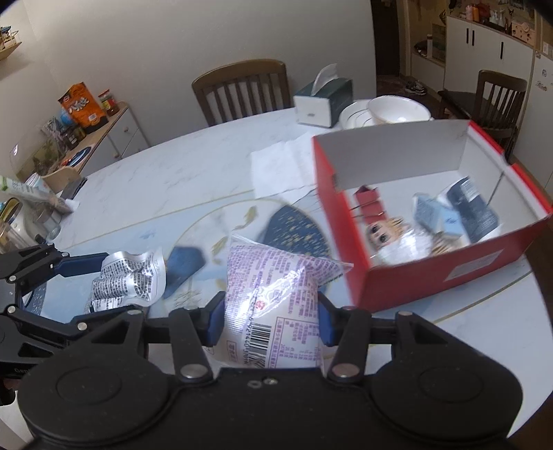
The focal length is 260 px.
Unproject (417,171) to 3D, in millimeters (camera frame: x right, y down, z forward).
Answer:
(245, -109, 373)

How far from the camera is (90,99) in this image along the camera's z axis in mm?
807

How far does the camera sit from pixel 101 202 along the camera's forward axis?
1.788 ft

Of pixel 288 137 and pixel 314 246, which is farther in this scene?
pixel 288 137

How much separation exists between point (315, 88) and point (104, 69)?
1.121m

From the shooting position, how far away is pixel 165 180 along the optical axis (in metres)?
0.524

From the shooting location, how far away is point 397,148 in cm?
33.8

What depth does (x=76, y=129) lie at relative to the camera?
0.877 meters

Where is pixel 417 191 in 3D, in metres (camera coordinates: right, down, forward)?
(0.234, -0.073, 0.362)

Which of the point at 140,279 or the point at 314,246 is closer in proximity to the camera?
the point at 140,279

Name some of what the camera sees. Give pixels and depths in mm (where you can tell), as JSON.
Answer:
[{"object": "red box", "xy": [431, 277], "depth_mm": 213}, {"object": "purple-printed clear snack bag", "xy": [272, 301]}]

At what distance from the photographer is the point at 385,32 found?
6.512 feet

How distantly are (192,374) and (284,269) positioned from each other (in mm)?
79

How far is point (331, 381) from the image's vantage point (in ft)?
0.170

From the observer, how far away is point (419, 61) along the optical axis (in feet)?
6.493

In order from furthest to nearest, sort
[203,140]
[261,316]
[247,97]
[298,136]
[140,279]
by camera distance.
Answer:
[247,97] → [203,140] → [298,136] → [140,279] → [261,316]

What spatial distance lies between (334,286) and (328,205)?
105 mm

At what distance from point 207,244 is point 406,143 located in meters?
0.341
